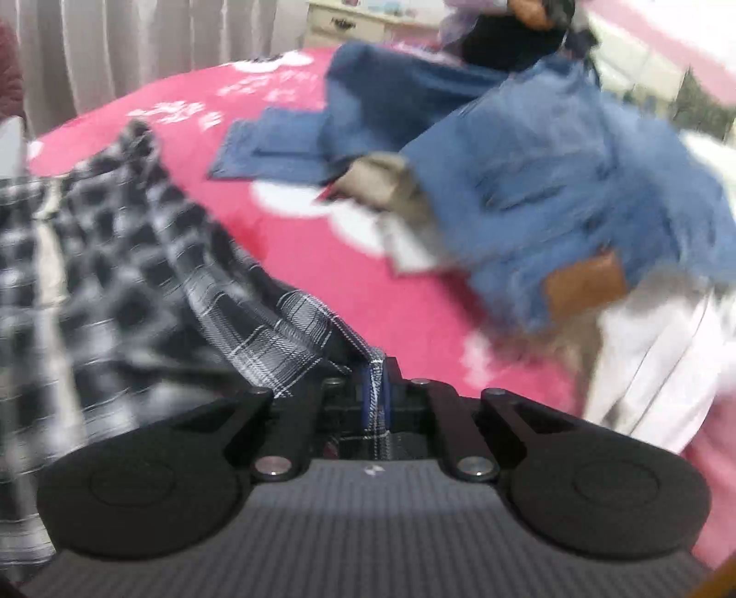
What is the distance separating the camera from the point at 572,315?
237 mm

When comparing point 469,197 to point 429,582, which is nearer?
point 429,582

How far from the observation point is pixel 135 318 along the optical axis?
19.5 cm

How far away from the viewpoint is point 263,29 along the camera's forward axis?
118.4 cm

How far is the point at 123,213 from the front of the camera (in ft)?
0.878

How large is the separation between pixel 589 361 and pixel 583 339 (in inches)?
0.72

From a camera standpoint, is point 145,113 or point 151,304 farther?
point 145,113

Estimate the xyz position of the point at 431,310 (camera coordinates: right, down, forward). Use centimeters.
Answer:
(4.5, 0.8, 27.1)

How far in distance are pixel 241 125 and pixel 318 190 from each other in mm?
209

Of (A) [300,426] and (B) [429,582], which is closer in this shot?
(B) [429,582]

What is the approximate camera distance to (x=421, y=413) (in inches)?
3.60

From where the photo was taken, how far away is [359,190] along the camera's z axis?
0.342m

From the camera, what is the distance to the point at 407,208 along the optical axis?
0.332 metres

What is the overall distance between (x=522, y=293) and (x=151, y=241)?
0.308 metres

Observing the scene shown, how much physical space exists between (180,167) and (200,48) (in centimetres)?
128.4

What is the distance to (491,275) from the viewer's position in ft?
0.844

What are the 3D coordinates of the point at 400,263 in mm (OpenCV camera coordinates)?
(22, -31, 293)
